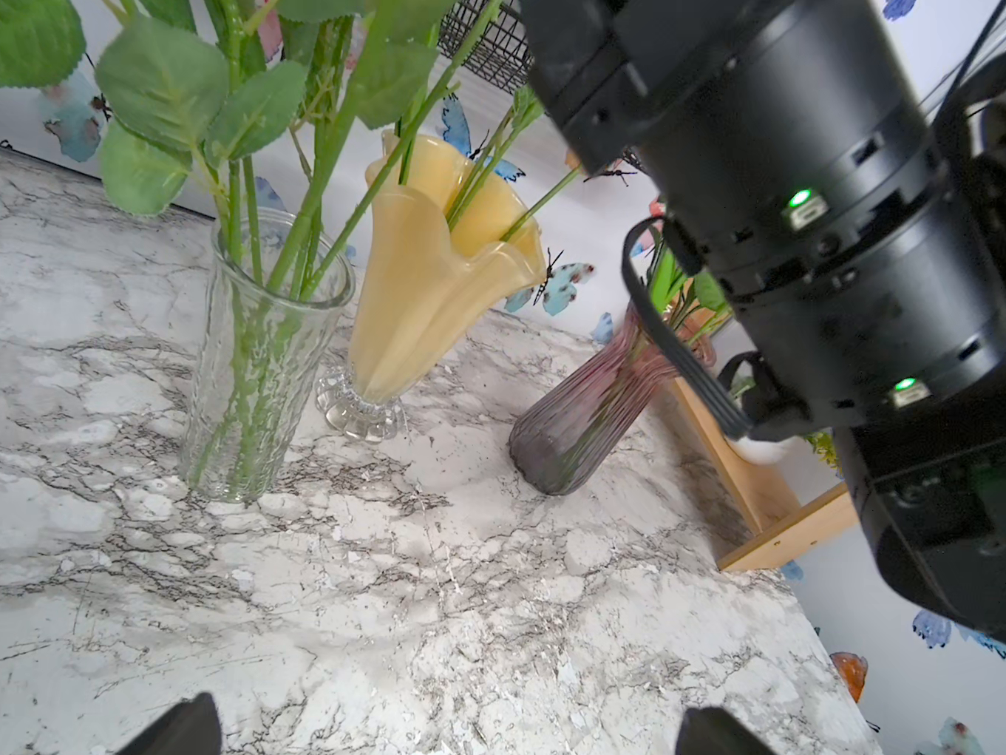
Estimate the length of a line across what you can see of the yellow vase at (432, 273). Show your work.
Physical span: about 24.5 cm
Opposite edges: (328, 419), (501, 179)
Apparent span = sqrt((501 - 328)^2 + (419 - 179)^2) = 296 px
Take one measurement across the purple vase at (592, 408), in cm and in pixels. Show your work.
Physical span: about 7.9 cm
Opposite edges: (564, 380), (621, 438)
Apparent span = sqrt((621 - 564)^2 + (438 - 380)^2) = 81 px
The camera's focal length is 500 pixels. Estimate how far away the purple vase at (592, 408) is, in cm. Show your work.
Depth = focal length * physical span / apparent span = 500 * 7.9 / 81 = 48.8 cm
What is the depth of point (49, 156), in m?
0.496
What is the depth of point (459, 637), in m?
0.414
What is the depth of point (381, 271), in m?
0.356
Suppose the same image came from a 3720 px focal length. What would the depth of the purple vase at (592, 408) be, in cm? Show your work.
Depth = focal length * physical span / apparent span = 3720 * 7.9 / 81 = 362.8 cm
